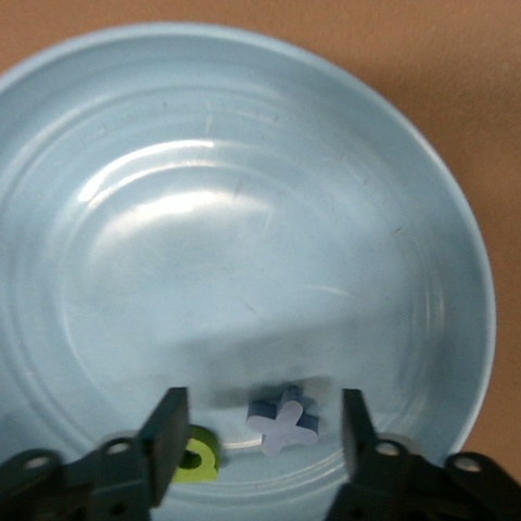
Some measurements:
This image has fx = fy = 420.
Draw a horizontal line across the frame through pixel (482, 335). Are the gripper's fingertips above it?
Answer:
No.
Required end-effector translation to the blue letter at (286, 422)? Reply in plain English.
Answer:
Travel 9 millimeters right, 0 millimeters up and 1 millimeter forward.
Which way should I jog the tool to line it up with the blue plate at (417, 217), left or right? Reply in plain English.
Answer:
For the blue plate at (417, 217), it's right.
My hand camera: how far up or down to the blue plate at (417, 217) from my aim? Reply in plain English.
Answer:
The blue plate at (417, 217) is 80 millimeters up.
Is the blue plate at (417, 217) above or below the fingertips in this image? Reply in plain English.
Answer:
The blue plate at (417, 217) appears above the fingertips in the image.
